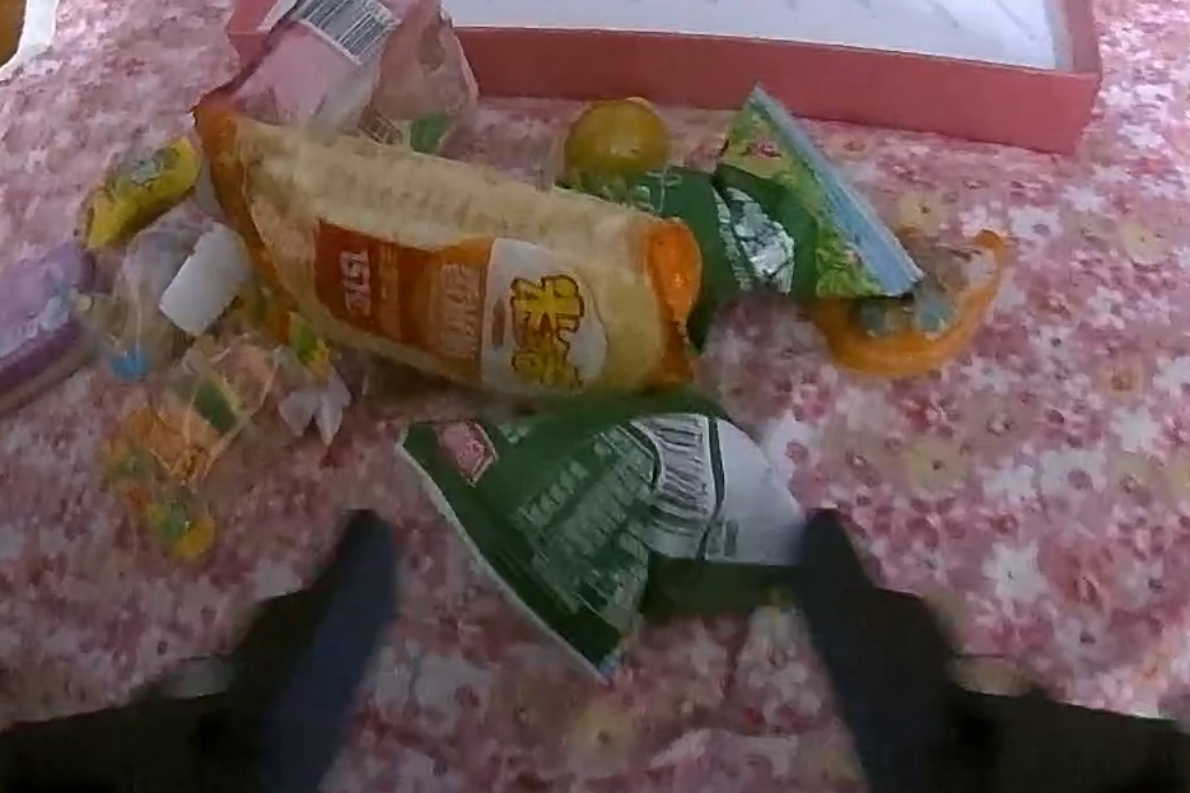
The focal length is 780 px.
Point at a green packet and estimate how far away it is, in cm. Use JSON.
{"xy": [598, 498], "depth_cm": 12.3}
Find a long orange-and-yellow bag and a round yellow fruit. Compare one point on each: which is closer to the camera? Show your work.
Long orange-and-yellow bag: at (458, 269), depth ≈ 12.9 cm
Round yellow fruit: at (617, 135), depth ≈ 19.8 cm
Comparison: 12.9 < 19.8
Answer: long orange-and-yellow bag
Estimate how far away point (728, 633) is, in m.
0.130
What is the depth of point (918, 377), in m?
0.156
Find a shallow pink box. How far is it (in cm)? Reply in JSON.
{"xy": [789, 78], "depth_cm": 19.6}
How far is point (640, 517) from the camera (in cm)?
12.2
